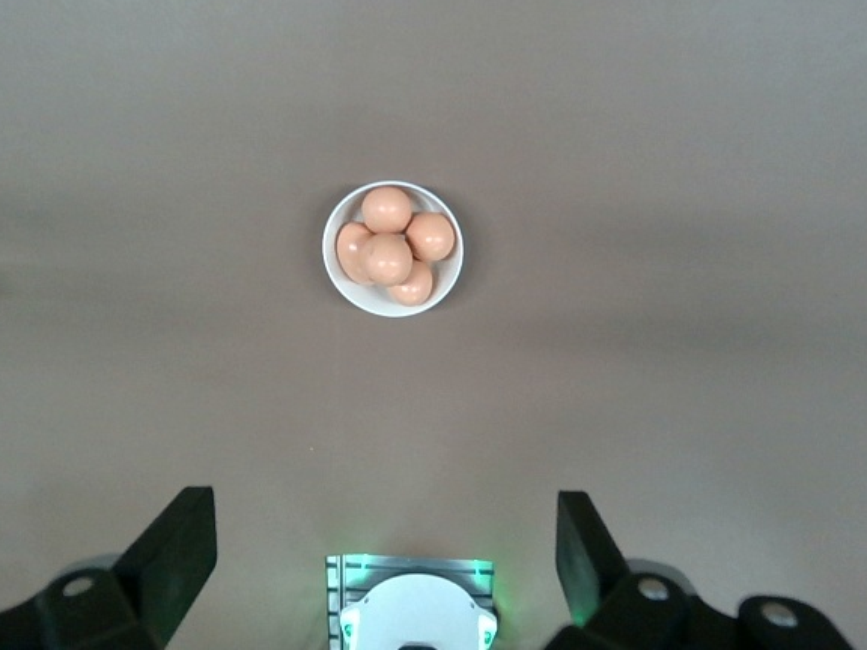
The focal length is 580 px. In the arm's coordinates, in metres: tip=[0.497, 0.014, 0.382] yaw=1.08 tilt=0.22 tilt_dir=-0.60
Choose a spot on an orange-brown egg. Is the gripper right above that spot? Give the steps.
Orange-brown egg: pixel (431, 235)
Going straight down, the gripper lands at: (422, 227)
Offset right in the picture ≈ 0.008 m
Offset up in the picture ≈ -0.006 m
Picture right, in the arm's axes = (cos(yaw), sin(yaw)) = (cos(1.08), sin(1.08)) = (0.471, 0.882)
Picture up, in the arm's axes = (-sin(yaw), cos(yaw)) = (-0.882, 0.471)
Move = offset right × picture right + offset up × picture up = 0.008 × (0.471, 0.882) + (-0.006) × (-0.882, 0.471) = (0.009, 0.004) m
Target = tip + move = (0.497, 0.014) + (0.009, 0.004) = (0.506, 0.018) m
Distance to move = √(0.009² + 0.004²) = 0.010 m
Lined up (within 0.02 m)? 0.010 < 0.02, so yes
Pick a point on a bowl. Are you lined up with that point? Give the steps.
Bowl: pixel (374, 300)
Going straight down, the gripper lands at: (422, 227)
Offset right in the picture ≈ -0.044 m
Offset up in the picture ≈ -0.069 m
Picture right, in the arm's axes = (cos(yaw), sin(yaw)) = (cos(1.08), sin(1.08)) = (0.471, 0.882)
Picture up, in the arm's axes = (-sin(yaw), cos(yaw)) = (-0.882, 0.471)
Move = offset right × picture right + offset up × picture up = -0.044 × (0.471, 0.882) + (-0.069) × (-0.882, 0.471) = (0.040, -0.071) m
Target = tip + move = (0.497, 0.014) + (0.040, -0.071) = (0.537, -0.057) m
Distance to move = √(0.040² + (-0.071)²) = 0.081 m
Lined up (within 0.02 m)? 0.081 ≥ 0.02, so no
